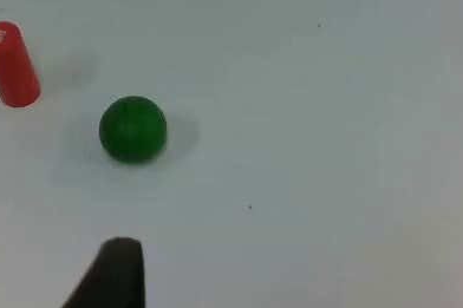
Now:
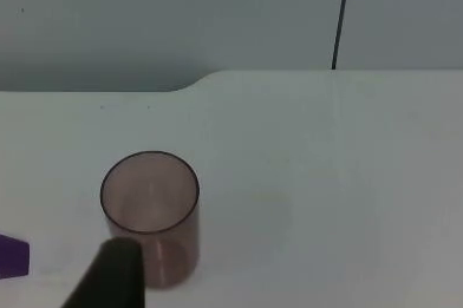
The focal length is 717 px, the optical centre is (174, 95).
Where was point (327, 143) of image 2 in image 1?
out of view
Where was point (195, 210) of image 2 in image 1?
out of view
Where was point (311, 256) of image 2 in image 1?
out of view
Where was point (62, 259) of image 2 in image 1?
out of view
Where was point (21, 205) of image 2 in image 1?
out of view
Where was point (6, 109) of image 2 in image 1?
out of view
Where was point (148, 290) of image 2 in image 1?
out of view
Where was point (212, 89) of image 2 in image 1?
out of view
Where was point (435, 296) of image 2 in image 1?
out of view
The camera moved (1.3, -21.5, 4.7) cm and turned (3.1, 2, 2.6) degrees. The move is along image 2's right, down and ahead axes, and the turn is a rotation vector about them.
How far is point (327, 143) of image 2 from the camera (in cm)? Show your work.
In image 1: out of view, so can't triangulate
Depth ~ 64.5 cm
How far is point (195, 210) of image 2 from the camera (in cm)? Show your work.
In image 1: out of view, so can't triangulate
Depth ~ 48.6 cm
